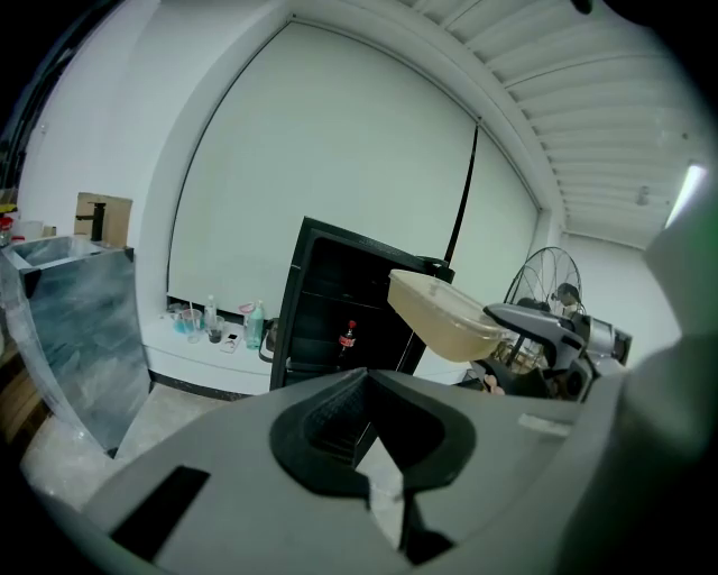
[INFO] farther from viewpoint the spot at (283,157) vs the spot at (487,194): the spot at (487,194)
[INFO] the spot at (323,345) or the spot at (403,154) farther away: the spot at (403,154)
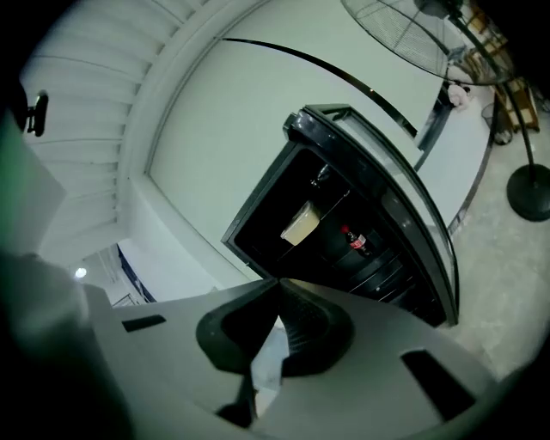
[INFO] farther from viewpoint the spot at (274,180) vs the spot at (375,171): the spot at (274,180)
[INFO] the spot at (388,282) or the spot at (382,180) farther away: the spot at (388,282)
